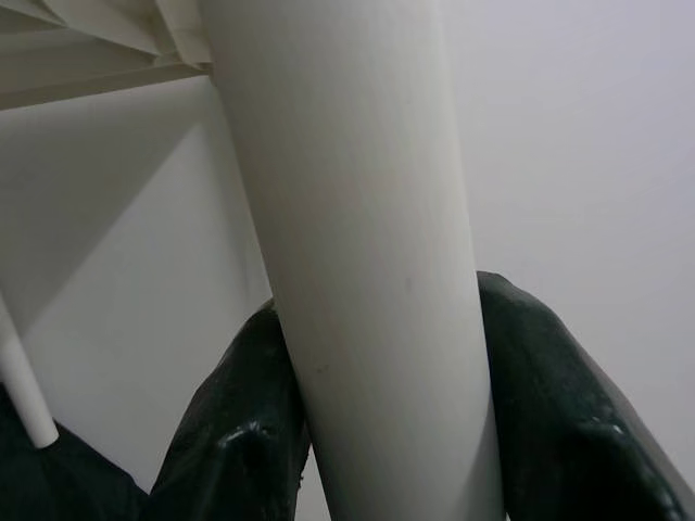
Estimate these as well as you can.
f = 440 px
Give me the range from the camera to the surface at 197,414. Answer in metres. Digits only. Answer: 0.061
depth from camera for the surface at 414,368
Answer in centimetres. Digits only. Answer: 6.2
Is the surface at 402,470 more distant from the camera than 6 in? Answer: no
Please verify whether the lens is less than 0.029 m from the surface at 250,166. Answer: no
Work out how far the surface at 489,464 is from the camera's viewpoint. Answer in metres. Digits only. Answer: 0.066
